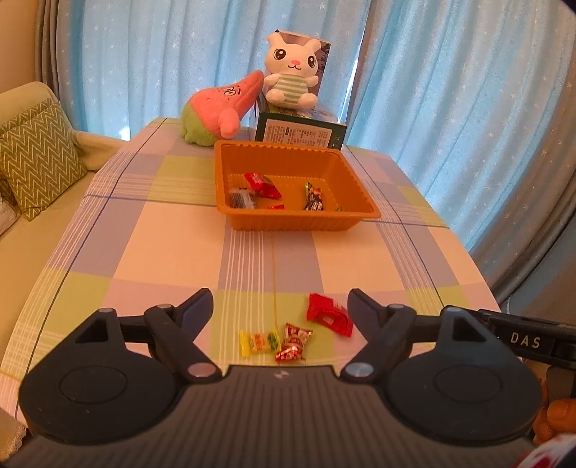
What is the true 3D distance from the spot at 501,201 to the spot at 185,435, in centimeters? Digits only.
127
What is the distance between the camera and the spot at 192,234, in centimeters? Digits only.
39
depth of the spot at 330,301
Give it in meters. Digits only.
0.32
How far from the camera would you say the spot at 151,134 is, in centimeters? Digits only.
62
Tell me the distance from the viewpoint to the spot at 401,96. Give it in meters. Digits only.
0.77
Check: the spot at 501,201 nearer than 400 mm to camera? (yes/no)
No.
